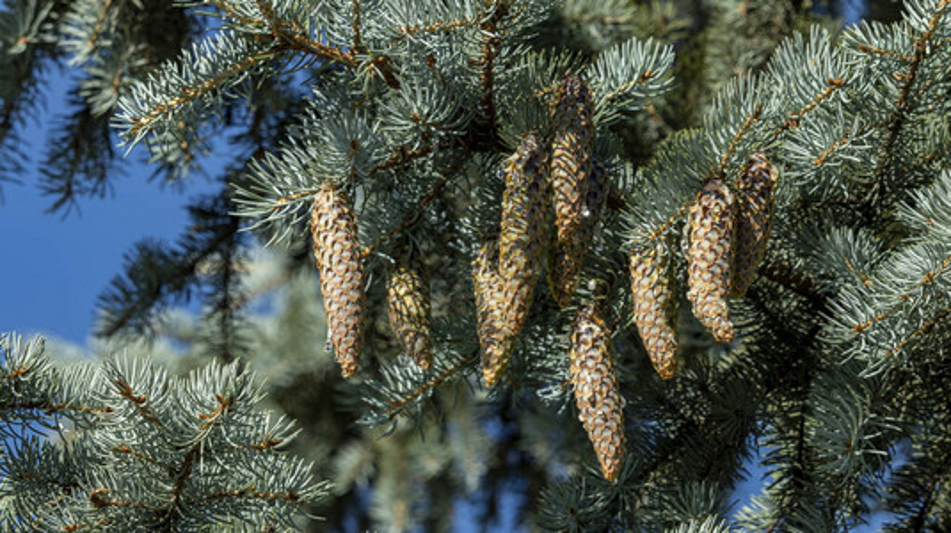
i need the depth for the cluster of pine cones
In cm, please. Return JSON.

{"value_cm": 76.2}

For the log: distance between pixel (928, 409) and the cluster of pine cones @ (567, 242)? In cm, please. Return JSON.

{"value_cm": 24.9}

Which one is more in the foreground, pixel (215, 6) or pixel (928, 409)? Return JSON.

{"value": "pixel (215, 6)"}

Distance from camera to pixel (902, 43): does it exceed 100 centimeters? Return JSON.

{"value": false}

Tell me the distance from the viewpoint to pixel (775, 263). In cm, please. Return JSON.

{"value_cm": 89.3}

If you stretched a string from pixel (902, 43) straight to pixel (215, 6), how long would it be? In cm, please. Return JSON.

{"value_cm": 31.3}

